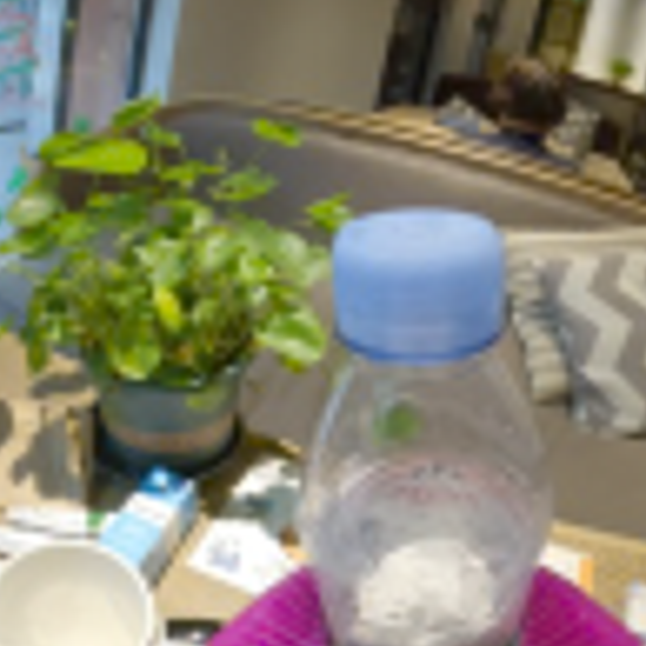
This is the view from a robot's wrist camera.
proximity winner the spot at column 49, row 509 vs the spot at column 76, row 369: spot at column 49, row 509
viewer distance to the spot at column 189, row 569 (mm): 409
line length the spot at column 283, row 542 to the spot at column 76, row 369 (mm): 314
the spot at column 622, row 16 → the spot at column 189, row 569 length (mm): 5141
